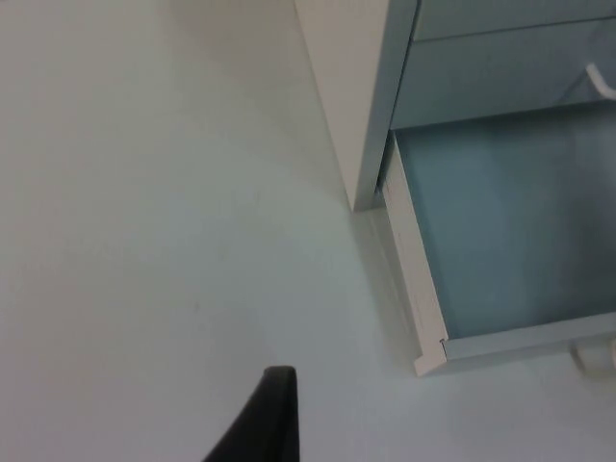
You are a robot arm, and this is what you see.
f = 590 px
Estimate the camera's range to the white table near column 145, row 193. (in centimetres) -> Around 47.5 cm.
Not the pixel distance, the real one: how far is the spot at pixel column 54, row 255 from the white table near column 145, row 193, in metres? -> It's about 0.082 m.
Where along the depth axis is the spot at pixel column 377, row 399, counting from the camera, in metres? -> Depth: 0.402 m.
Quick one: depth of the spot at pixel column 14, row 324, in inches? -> The spot at pixel column 14, row 324 sits about 16.5 in away.
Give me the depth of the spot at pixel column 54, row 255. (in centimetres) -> Maybe 44.7 cm.
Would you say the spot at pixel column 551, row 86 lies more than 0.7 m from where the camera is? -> No.
